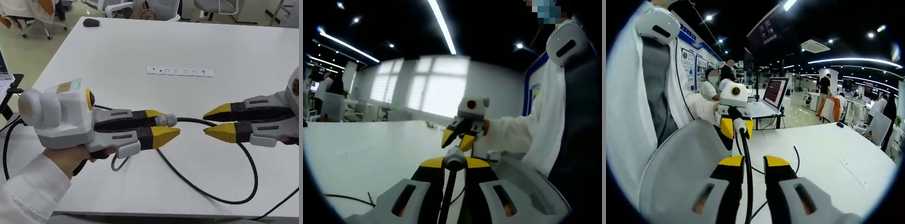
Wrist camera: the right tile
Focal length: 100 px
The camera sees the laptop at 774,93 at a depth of 746 mm.
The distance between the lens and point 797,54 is 431 mm.
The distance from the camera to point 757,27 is 583 mm.
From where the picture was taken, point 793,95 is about 4925 mm away.
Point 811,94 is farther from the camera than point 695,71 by 1524 mm.
